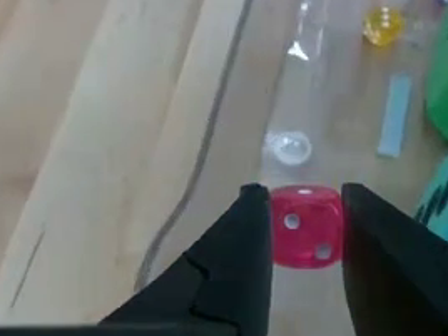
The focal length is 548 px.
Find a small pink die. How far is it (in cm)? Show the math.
Position in the image: (307, 228)
Edge pixels: (307, 186), (307, 268)
Size in the image = 268 - 186 = 82 px
True size ~ 1.6 cm
Depth = focal length * true size / size in the image = 548 * 1.6 / 82 = 10.7 cm
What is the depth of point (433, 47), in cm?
26.5
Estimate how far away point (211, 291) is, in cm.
6.5
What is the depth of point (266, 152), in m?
0.240
